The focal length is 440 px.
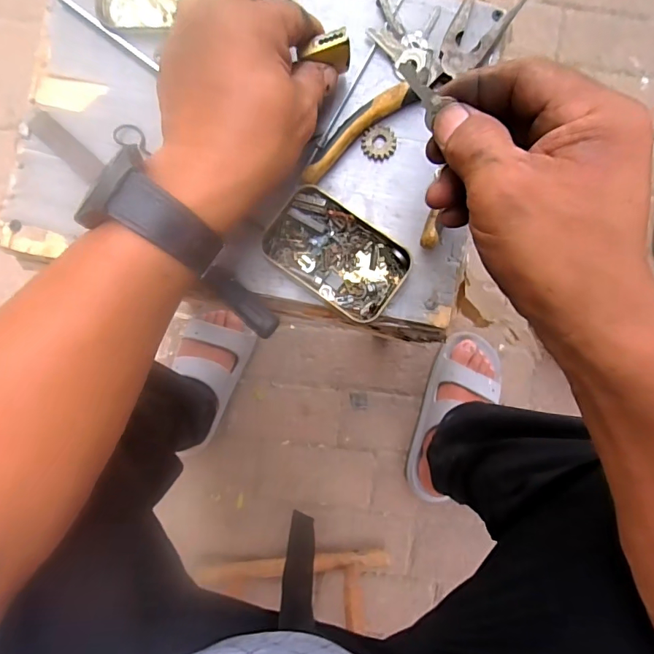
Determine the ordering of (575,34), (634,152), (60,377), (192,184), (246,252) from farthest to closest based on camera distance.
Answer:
(575,34) → (246,252) → (192,184) → (60,377) → (634,152)

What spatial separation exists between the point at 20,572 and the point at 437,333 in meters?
0.28

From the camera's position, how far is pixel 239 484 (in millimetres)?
746

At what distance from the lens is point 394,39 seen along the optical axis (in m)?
0.30

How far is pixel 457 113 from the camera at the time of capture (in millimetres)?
208

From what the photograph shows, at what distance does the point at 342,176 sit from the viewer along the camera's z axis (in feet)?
1.02

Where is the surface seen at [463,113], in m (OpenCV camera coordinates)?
(0.064, -0.101, 0.207)

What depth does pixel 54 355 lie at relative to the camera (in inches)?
7.55

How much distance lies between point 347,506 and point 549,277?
26.05 inches

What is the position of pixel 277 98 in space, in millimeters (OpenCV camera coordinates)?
(-25, -115, 219)

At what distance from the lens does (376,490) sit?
2.450ft

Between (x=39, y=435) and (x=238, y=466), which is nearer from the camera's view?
(x=39, y=435)

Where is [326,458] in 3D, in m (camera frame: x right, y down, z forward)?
(-0.001, 0.225, 0.752)

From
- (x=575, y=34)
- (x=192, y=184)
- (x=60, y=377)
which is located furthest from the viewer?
(x=575, y=34)

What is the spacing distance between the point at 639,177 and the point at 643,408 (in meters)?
0.09

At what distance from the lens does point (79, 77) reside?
31.6 cm

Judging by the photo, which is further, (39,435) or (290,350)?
(290,350)

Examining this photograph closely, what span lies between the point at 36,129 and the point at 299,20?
21.2cm

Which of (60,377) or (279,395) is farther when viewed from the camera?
(279,395)

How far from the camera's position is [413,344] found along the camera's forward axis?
0.74 metres

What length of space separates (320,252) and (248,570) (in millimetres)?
637

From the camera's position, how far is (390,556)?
741mm

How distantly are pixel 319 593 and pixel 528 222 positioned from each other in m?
0.75
